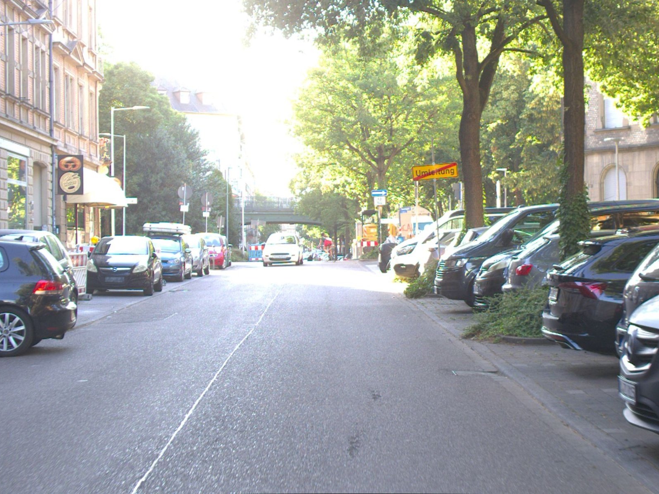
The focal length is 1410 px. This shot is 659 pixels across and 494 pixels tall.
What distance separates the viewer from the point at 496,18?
31300mm

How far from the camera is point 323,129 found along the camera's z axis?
71697mm

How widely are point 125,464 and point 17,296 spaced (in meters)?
8.78

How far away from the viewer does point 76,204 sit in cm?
5166

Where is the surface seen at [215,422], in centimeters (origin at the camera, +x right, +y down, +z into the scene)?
(-90, 137, 1108)

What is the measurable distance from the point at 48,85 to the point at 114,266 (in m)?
14.8

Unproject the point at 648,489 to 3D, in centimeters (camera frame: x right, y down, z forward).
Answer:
(190, 144, 842)

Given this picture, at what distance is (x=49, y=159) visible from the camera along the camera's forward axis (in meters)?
46.9

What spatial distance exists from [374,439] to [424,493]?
6.61 feet

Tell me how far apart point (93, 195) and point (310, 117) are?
20417mm

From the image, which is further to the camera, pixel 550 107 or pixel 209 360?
pixel 550 107

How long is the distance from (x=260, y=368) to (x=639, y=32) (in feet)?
53.2

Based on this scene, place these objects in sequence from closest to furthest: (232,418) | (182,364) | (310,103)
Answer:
(232,418), (182,364), (310,103)

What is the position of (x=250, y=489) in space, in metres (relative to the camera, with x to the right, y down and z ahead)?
(-0.47, 1.42, 8.32)

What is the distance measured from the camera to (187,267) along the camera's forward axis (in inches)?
1751

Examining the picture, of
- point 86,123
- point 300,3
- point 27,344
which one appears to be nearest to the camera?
point 27,344

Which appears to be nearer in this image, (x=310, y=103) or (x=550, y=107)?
(x=310, y=103)

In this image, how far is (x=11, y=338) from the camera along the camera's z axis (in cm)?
1755

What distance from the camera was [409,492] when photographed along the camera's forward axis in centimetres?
835

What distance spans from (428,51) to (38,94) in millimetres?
16482

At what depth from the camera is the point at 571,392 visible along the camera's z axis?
13069 mm

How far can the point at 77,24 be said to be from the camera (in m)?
53.1

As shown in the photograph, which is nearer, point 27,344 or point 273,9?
point 27,344
